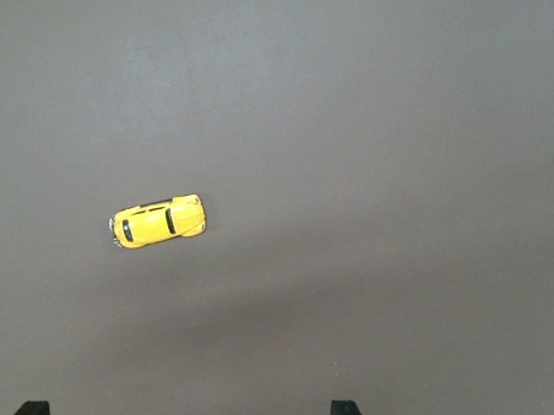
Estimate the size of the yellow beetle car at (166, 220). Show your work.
True size ≈ 10.8 cm
Edge pixels: (111, 232), (204, 212)
Size in the image = √((204 − 111)² + (232 − 212)²) = 95 px
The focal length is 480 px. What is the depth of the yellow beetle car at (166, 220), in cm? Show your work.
Distance from the camera = focal length × true size ÷ size in the image = 480 × 10.8 ÷ 95 = 54.6 cm
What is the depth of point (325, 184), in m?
0.56
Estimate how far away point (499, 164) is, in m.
0.56
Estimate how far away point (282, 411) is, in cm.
60.8
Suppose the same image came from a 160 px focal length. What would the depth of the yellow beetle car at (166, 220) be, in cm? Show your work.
Distance from the camera = focal length × true size ÷ size in the image = 160 × 10.8 ÷ 95 = 18.2 cm
